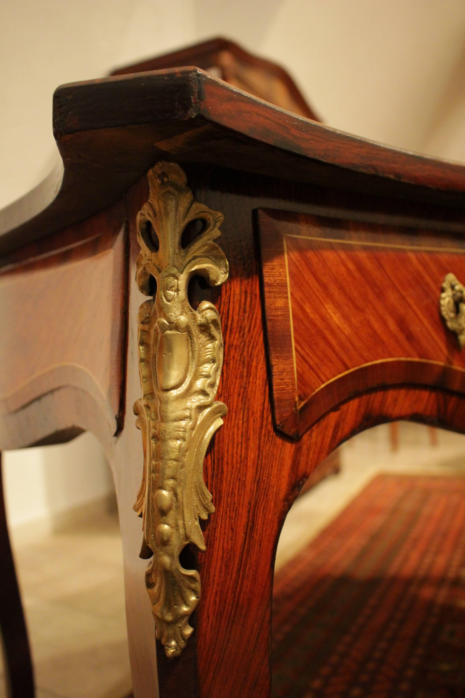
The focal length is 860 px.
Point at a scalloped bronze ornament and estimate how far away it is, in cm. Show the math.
Pixel: (176, 392)
Opposite edges: (172, 654), (176, 165)
Size in the image = sqrt((176 - 172)^2 + (654 - 165)^2) = 489 px
True size: about 27.5 cm
Distance = focal length * true size / size in the image = 860 * 27.5 / 489 = 48.4 cm
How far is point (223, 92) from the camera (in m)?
0.449
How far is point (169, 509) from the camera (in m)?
0.474
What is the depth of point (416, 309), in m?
0.640
